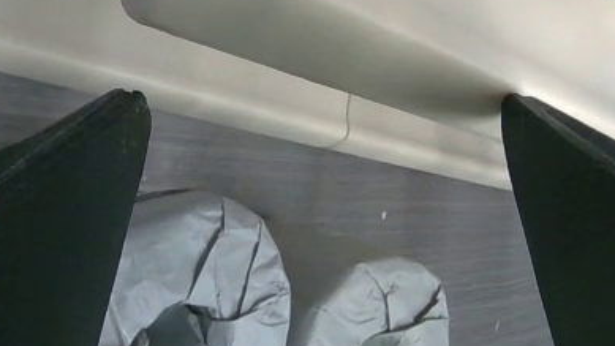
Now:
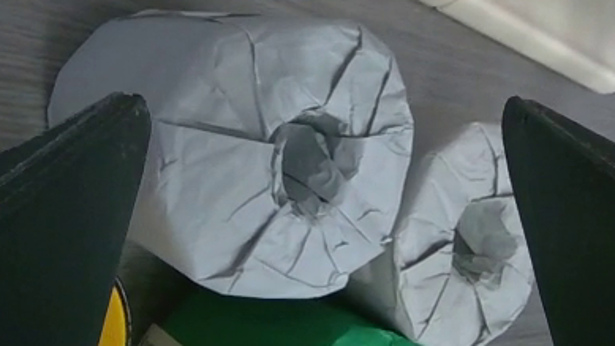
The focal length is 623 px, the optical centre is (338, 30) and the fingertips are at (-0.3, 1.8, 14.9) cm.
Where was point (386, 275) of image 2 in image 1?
out of view
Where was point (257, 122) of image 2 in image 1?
[114, 335]
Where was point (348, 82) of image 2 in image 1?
[212, 269]
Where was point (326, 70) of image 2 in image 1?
[187, 261]
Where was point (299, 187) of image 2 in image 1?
out of view
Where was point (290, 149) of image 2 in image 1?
[164, 334]
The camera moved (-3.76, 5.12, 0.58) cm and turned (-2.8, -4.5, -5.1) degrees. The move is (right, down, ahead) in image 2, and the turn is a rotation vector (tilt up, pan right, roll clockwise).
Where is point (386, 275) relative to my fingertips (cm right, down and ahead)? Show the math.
In image 1: out of view, so can't triangulate
Depth by eye ~ 24.5 cm
Right of the camera = (x - centre x) * depth / focal length = (386 - 338) * 24.5 / 623 = 1.9 cm
Down from the camera = (y - centre y) * depth / focal length = (275 - 30) * 24.5 / 623 = 9.6 cm
From the fingertips = (right, down, depth) - fingertips = (1.9, 9.6, 24.5) - (-0.3, 1.8, 14.9) = (2.2, 7.8, 9.6) cm
Between the fingers? no
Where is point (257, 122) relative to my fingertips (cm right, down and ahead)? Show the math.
In image 1: (114, 335)
Lens distortion: small
Without the rotation = (114, 335) rotated by (2.8, 4.5, 5.1) degrees = (148, 273)
Disparity in y = 273 - 122 = 151 px
Pixels from centre = 273 - 30 = 243 px
Depth = (focal length * move down - pixels from centre * move ahead) / disparity = (623 * 5.12 - 243 * 0.58) / 151 = (3189.76 - 140.94) / 151 = 3048.82 / 151 = 20.2 cm
Right of the camera = (x - centre x) * depth / focal length = (257 - 338) * 20.2 / 623 = -2.6 cm
Down from the camera = (y - centre y) * depth / focal length = (122 - 30) * 20.2 / 623 = 3.0 cm
From the fingertips = (right, down, depth) - fingertips = (-2.6, 3.0, 20.2) - (-0.3, 1.8, 14.9) = (-2.3, 1.2, 5.3) cm
Between the fingers? no
